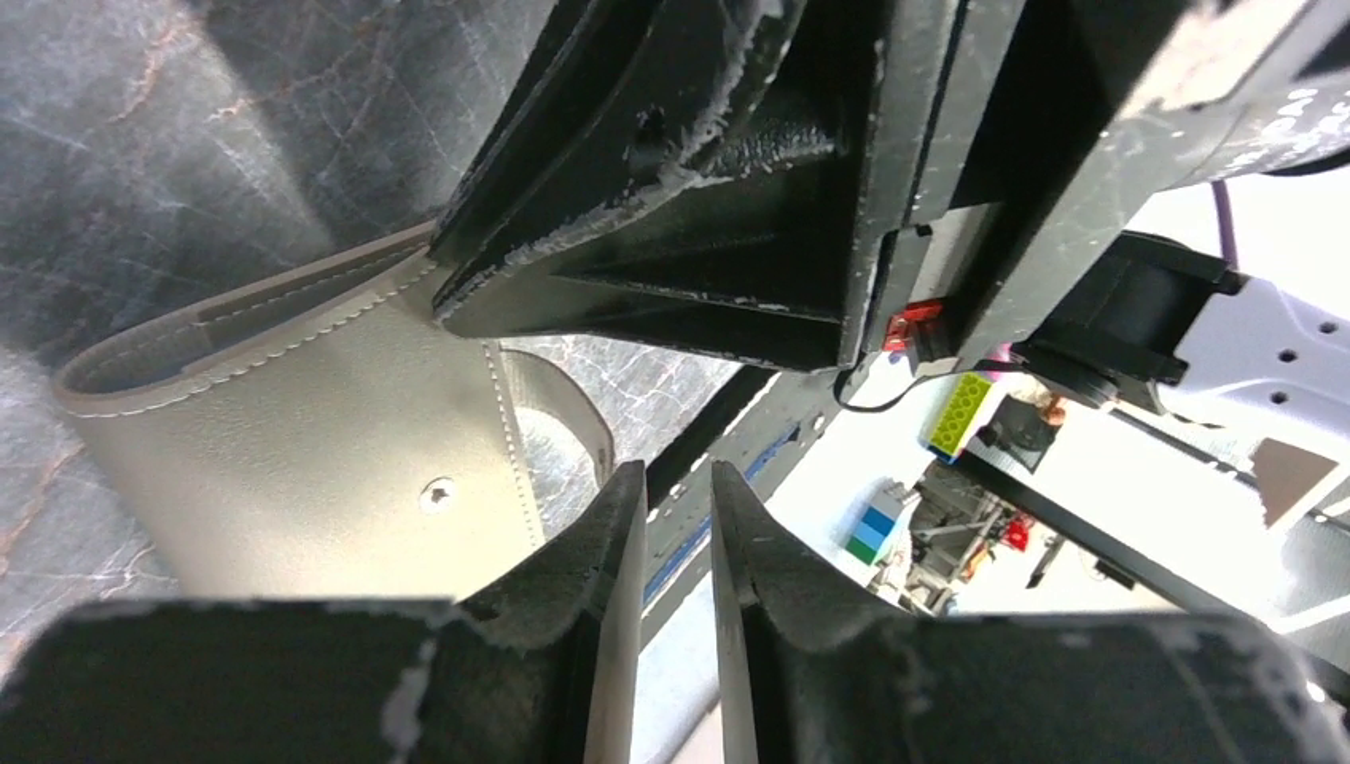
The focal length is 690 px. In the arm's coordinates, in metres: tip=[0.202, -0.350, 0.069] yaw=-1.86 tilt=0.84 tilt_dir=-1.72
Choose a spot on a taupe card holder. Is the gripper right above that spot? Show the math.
Taupe card holder: pixel (293, 420)
Going straight down, the gripper lands at: (497, 341)
Gap right in the image ≈ -0.054 m
Gap up in the image ≈ 0.028 m, after correcting for the viewing angle (in raw pixels, the point is below the landing spot)
Image right, in the arm's axes = (cos(yaw), sin(yaw)) = (cos(-1.86), sin(-1.86)) = (-0.285, -0.958)
Image up, in the arm's axes = (-sin(yaw), cos(yaw)) = (0.958, -0.285)
Move = gap right × image right + gap up × image up = -0.054 × (-0.285, -0.958) + 0.028 × (0.958, -0.285) = (0.042, 0.044) m
Goal = tip + move = (0.202, -0.350) + (0.042, 0.044) = (0.244, -0.306) m
Distance to move = √(0.042² + 0.044²) = 0.061 m
Lined up (within 0.02 m)? 0.061 ≥ 0.02, so no
